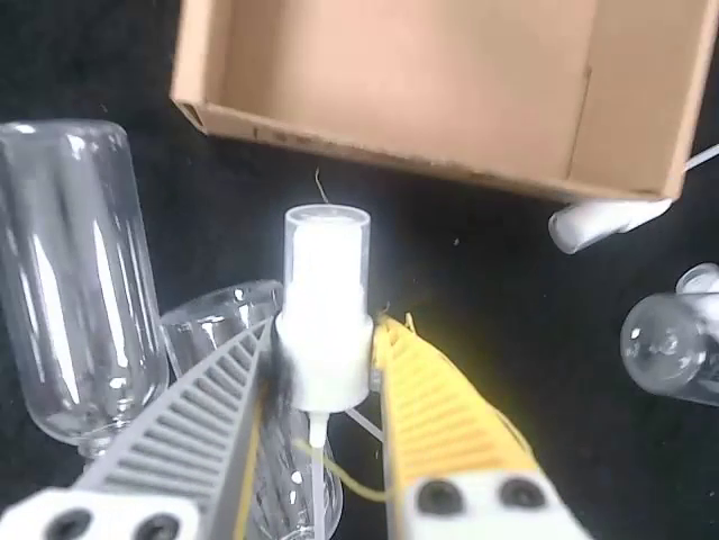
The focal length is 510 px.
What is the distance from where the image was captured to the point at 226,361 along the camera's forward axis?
0.110 meters

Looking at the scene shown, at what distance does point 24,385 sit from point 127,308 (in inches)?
1.77

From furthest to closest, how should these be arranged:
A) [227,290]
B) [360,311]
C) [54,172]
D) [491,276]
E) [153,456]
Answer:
[491,276]
[227,290]
[54,172]
[360,311]
[153,456]

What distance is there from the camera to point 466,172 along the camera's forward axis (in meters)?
0.170

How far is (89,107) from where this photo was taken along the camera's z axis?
18.2cm

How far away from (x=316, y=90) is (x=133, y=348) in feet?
0.374

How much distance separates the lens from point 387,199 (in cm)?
20.6

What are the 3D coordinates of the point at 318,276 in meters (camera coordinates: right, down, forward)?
(-0.006, 0.003, 0.115)

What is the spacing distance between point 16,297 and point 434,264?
0.498 feet

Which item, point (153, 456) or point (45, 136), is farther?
point (45, 136)

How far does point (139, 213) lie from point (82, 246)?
0.073ft

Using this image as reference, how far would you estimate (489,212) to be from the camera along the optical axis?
21.6cm

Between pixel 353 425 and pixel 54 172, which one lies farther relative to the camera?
pixel 353 425

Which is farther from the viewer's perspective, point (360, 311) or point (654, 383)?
point (654, 383)

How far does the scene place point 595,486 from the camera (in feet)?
0.773

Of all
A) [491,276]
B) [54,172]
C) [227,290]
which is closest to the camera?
[54,172]

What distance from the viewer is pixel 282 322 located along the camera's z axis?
12.4 centimetres

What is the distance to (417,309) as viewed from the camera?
0.697 feet

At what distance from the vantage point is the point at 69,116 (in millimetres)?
181

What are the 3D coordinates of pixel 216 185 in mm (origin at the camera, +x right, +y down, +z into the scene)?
(-49, -30, 193)

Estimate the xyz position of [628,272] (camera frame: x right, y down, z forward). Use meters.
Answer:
(0.128, 0.004, 0.231)

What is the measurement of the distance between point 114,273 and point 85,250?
0.037 feet
